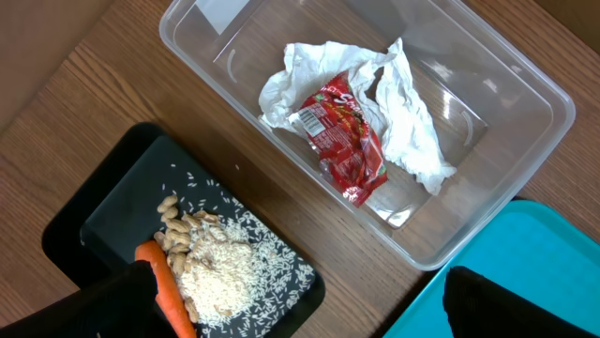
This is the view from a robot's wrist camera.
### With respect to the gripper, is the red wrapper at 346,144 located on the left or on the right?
right

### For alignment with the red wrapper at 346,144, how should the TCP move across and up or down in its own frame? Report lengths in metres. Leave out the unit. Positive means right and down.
0.047, 0.043

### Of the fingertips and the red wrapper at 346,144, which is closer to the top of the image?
the red wrapper at 346,144

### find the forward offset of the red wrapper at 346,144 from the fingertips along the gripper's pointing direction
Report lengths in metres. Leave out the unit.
0.224

